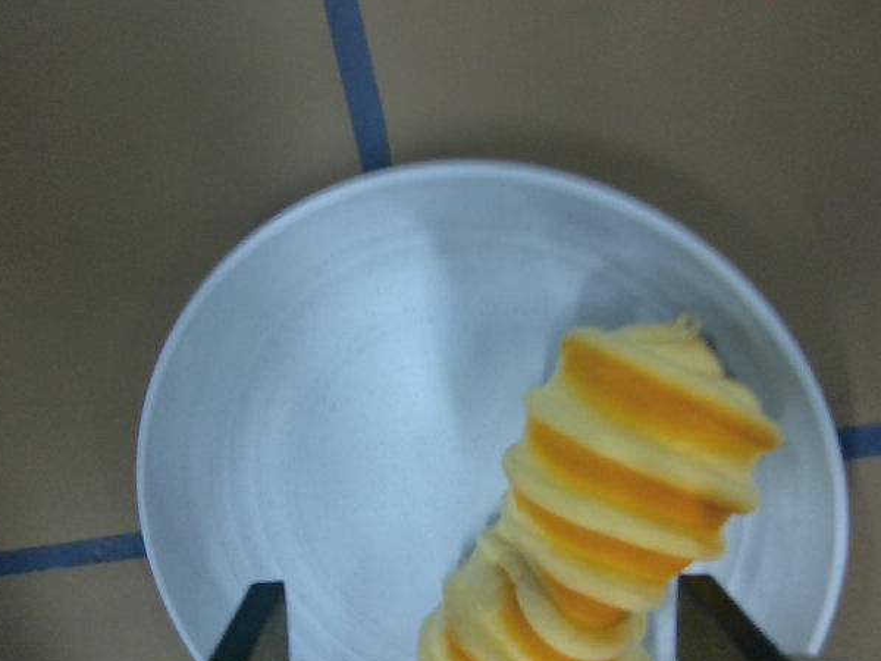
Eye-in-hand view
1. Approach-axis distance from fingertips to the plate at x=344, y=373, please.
6.2 centimetres along the approach axis.
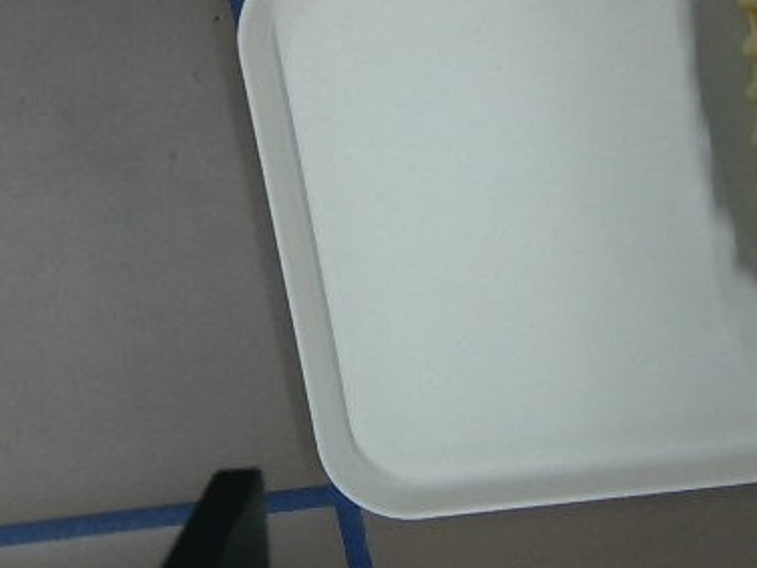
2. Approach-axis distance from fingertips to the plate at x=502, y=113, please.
17.8 centimetres along the approach axis.
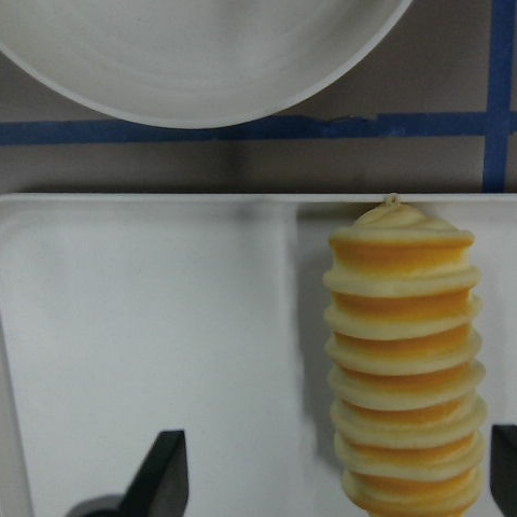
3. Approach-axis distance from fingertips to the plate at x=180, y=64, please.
6.0 centimetres along the approach axis.
